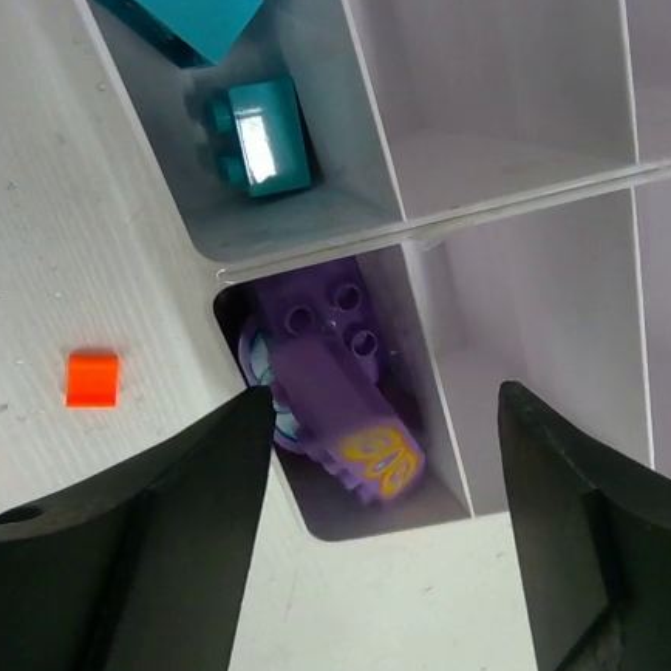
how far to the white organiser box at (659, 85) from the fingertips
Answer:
Estimated at 11.7 cm.
